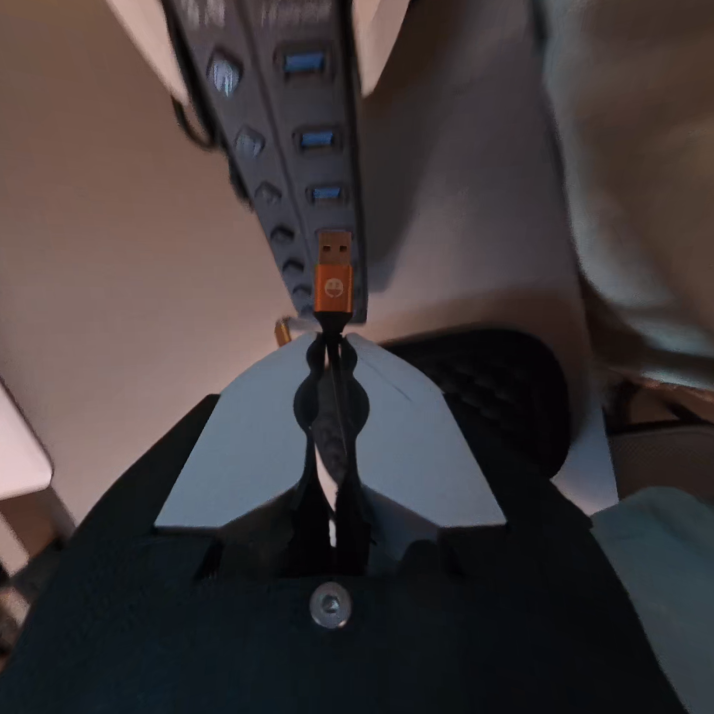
[request] Is pixel [278, 380] more in the foreground than the orange plug @ [333, 274]? True or false?
[reply] True.
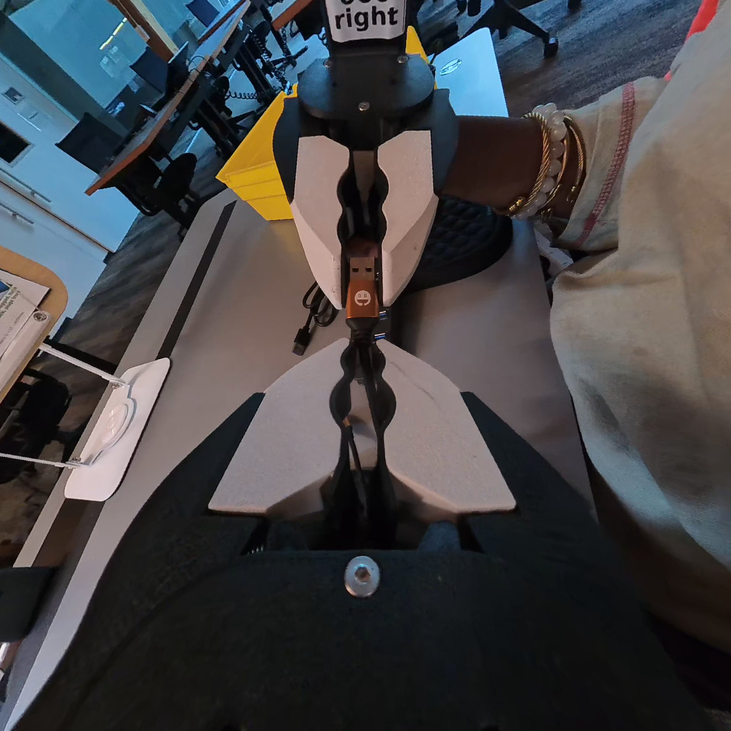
[request] Is the loose plug @ [302, 340] more in the foreground than the orange USB plug @ [362, 300]? True or false?
[reply] False.
